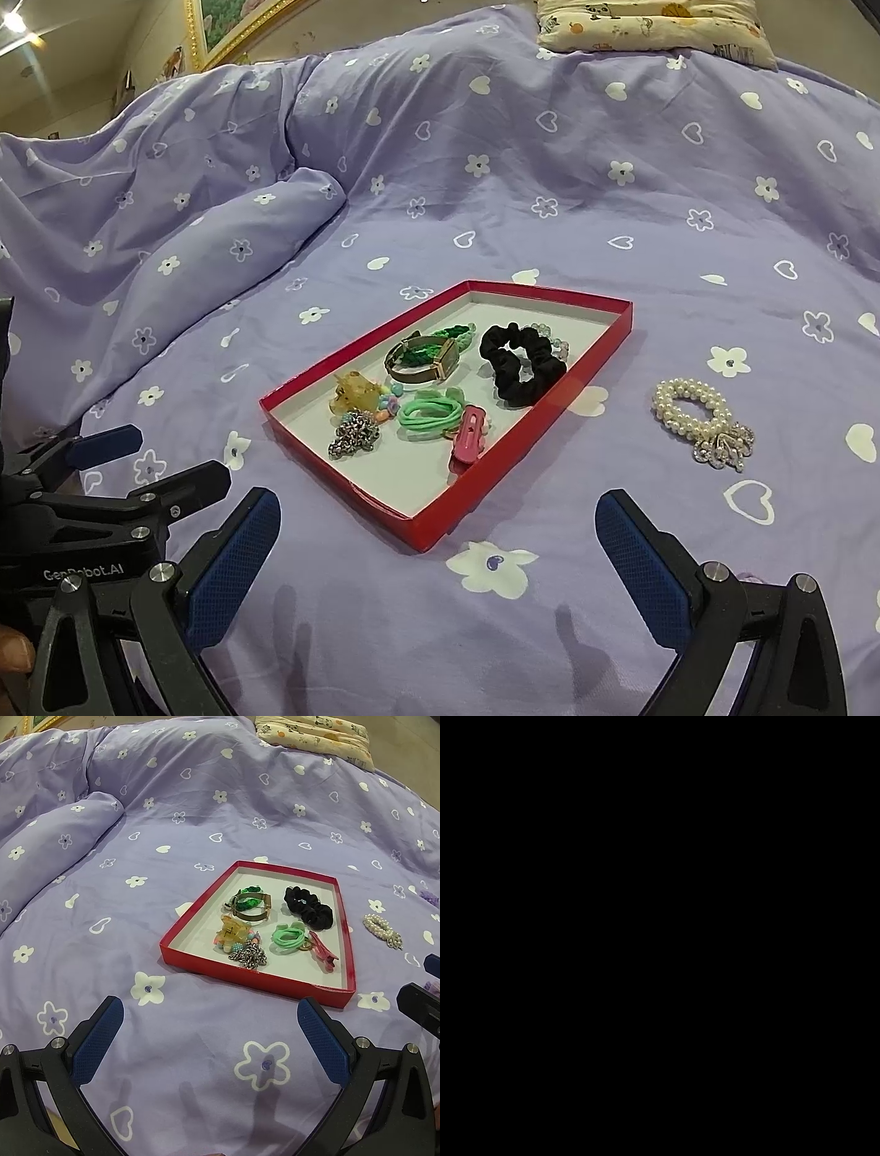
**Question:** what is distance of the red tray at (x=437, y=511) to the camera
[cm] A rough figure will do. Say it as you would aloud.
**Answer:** Seventeen centimetres.

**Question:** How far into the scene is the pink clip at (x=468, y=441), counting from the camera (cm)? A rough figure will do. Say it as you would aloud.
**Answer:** Twenty-three centimetres.

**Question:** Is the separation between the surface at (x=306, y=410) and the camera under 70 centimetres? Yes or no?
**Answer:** Yes.

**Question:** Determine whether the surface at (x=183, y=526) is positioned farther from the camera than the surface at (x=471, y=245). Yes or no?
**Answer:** No.

